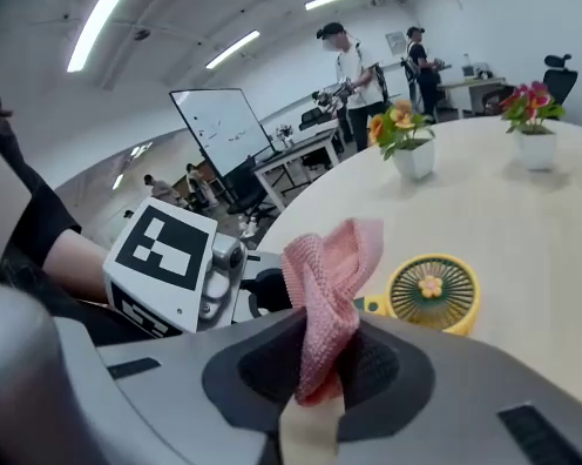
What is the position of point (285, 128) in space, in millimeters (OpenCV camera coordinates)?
(-162, -2128, 3329)

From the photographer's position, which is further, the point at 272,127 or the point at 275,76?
the point at 272,127

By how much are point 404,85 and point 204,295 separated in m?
5.304

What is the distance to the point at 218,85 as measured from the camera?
3.984 m

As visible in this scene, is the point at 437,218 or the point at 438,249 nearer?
the point at 438,249

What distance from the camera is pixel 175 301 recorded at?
101 mm

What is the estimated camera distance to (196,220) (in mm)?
144

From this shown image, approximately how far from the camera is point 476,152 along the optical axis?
23.8 cm

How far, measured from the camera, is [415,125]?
226 mm

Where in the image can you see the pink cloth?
(327,281)

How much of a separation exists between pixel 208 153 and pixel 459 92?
4856 mm

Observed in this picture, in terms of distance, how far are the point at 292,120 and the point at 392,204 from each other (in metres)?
5.069

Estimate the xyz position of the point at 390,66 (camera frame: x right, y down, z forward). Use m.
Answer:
(2.188, -3.953, 2.750)

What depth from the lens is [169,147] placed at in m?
4.499

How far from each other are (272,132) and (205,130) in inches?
145.83

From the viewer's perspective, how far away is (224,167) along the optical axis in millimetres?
1674

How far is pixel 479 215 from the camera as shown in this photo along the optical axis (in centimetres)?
15.8
